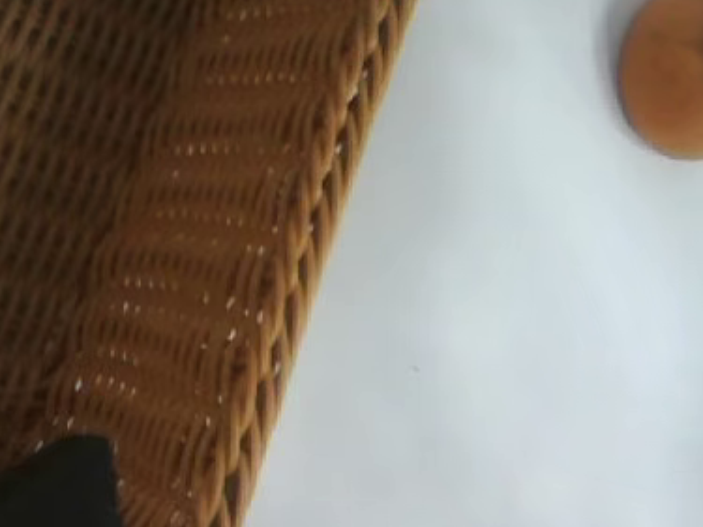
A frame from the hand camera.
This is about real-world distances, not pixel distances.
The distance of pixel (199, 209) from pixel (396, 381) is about 13.7 centimeters.
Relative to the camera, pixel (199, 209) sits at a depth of 29.1 centimeters.
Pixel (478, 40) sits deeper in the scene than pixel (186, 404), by 14.6 centimeters.
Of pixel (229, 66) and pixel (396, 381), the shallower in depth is pixel (229, 66).
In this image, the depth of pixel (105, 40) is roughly 30.9 centimeters.
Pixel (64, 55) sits 30.4 centimeters from the camera.
